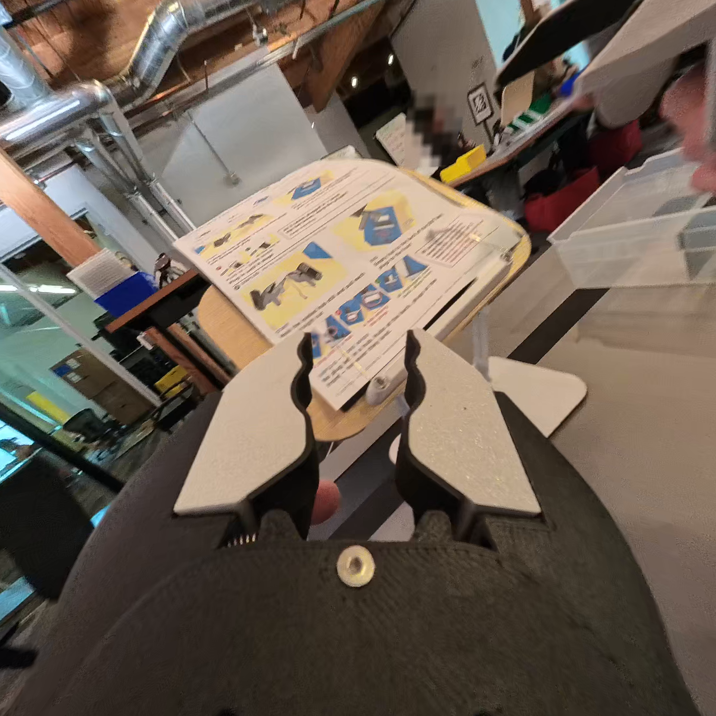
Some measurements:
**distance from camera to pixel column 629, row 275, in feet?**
1.4 feet

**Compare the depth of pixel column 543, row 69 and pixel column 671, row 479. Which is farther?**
Pixel column 543, row 69

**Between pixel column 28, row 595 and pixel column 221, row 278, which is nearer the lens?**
Pixel column 221, row 278

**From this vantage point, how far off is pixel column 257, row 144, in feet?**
13.0 feet

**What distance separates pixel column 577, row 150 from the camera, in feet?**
8.5 feet

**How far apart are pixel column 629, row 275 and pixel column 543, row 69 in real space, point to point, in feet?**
10.7 feet

